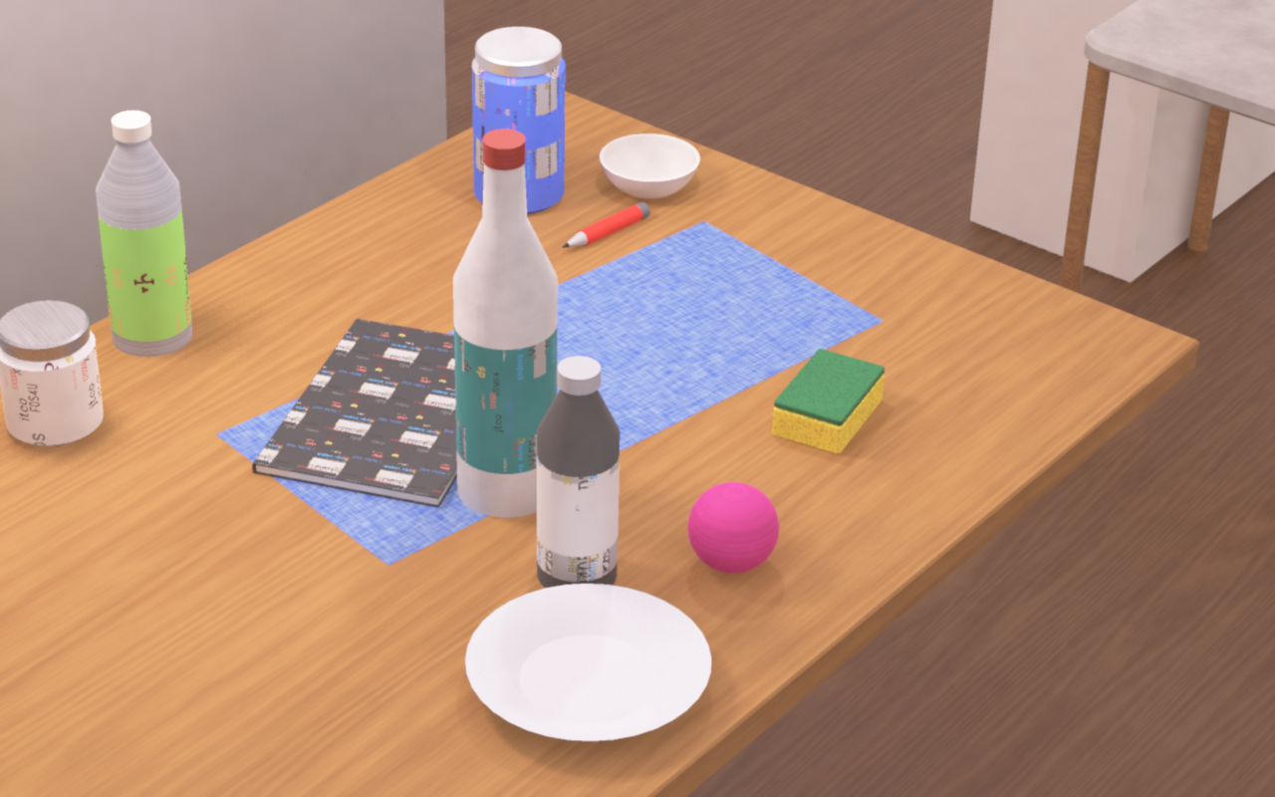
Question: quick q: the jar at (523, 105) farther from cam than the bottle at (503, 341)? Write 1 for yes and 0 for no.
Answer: 1

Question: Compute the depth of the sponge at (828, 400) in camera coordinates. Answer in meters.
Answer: roughly 2.01 m

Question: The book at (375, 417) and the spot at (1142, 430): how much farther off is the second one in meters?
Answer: roughly 1.22 m

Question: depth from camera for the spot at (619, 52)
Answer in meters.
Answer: roughly 4.12 m

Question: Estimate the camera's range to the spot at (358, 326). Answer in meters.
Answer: roughly 2.13 m

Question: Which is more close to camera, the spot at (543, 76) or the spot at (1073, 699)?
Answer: the spot at (543, 76)

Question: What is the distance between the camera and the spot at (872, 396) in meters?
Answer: roughly 2.04 m

